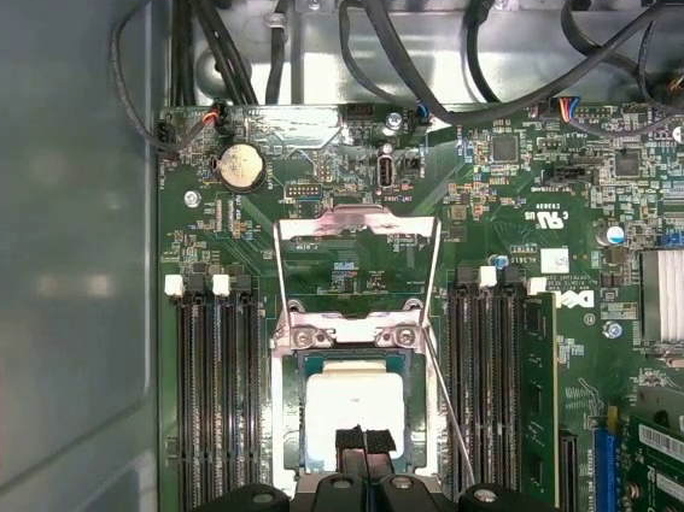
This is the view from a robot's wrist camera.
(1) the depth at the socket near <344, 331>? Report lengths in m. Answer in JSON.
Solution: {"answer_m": 0.216}
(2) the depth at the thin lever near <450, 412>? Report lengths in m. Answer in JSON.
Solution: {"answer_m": 0.217}
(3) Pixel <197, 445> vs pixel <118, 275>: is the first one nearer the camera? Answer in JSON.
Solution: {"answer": false}
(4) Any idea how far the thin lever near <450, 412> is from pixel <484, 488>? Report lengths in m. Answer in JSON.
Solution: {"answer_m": 0.111}
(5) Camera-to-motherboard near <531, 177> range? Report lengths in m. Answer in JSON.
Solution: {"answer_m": 0.227}
